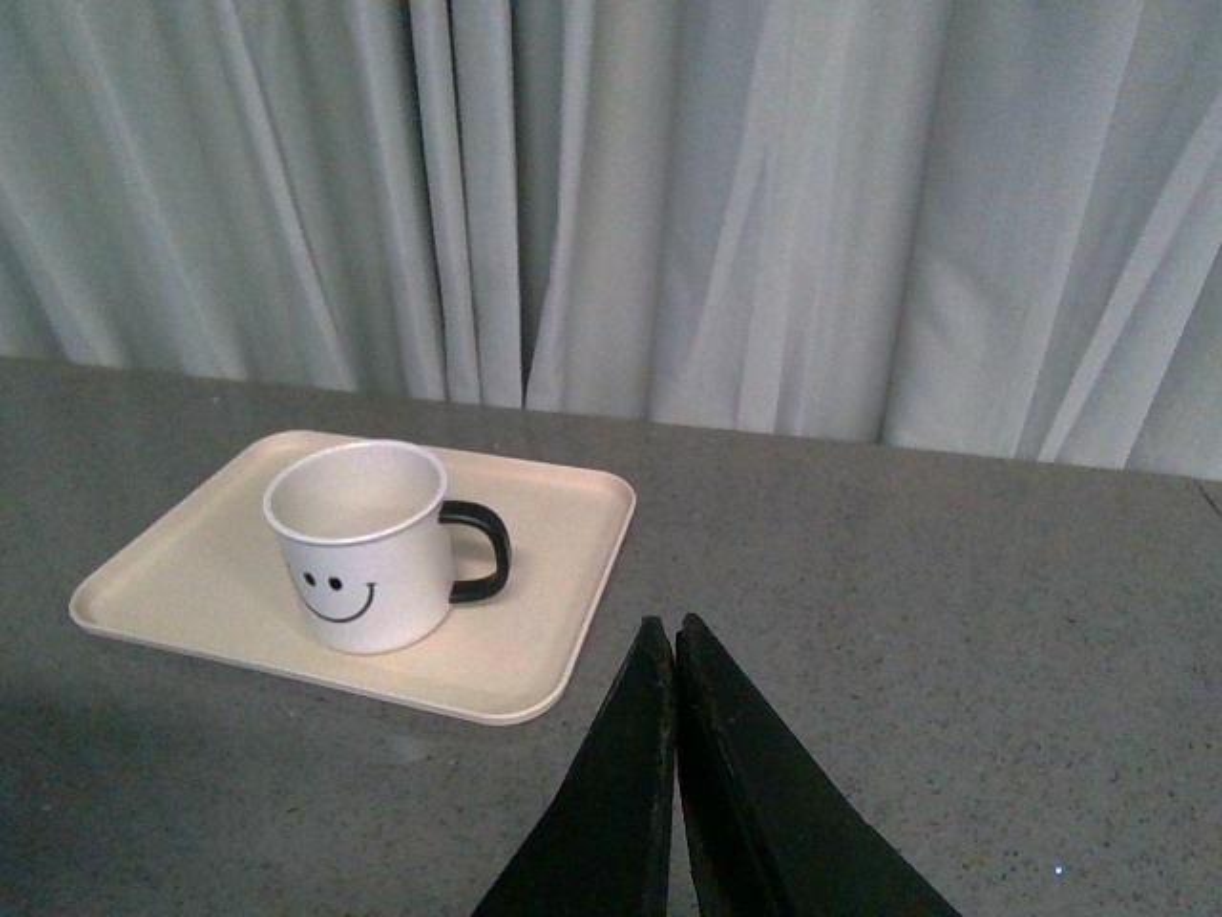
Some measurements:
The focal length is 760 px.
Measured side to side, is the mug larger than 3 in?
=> Yes
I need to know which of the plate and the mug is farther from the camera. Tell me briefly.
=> The plate.
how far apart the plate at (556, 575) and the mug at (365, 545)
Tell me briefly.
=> Roughly 5.6 in.
